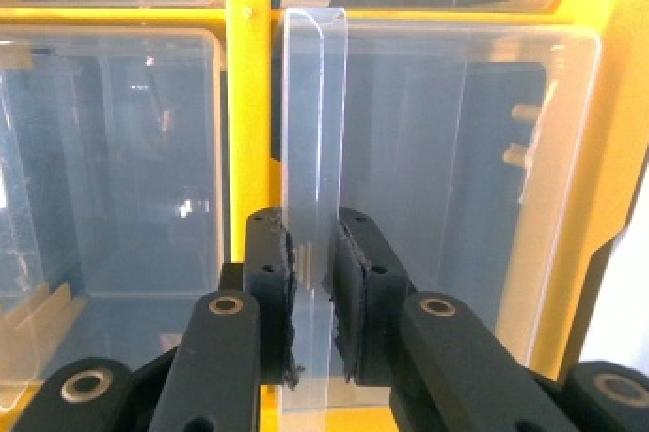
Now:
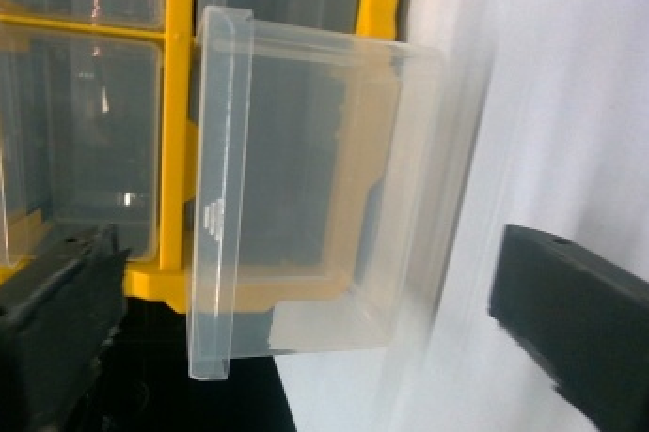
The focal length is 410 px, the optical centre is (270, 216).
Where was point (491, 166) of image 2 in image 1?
out of view
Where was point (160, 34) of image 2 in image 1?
[217, 12]
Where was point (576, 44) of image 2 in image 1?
out of view
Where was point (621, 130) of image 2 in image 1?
out of view
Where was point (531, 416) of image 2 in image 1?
out of view
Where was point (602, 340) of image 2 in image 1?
on the gripper
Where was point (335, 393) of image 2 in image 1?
out of view
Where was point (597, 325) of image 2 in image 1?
on the gripper
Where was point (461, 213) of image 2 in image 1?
out of view
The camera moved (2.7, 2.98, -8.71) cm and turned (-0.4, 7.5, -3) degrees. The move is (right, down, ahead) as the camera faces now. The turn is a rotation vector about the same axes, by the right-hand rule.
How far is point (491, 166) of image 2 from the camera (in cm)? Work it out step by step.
Same point in image 1: out of view, so can't triangulate
Estimated depth: about 15.0 cm
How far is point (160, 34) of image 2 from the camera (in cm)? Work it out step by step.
Same point in image 1: (217, 12)
Lens distortion: small
Without the rotation = (217, 12) rotated by (0.4, -7.5, 3) degrees = (172, -1)
Parallax in y = -1 - 34 = -35 px
Pixels from centre = -1 - 216 = -217 px
Depth = (focal length * move down - pixels from centre * move ahead) / parallax = (410 * 2.98 - (-217) * (-8.71)) / (-35) = (1221.8 - 1890.07) / (-35) = -668.27 / (-35) = 19.1 cm
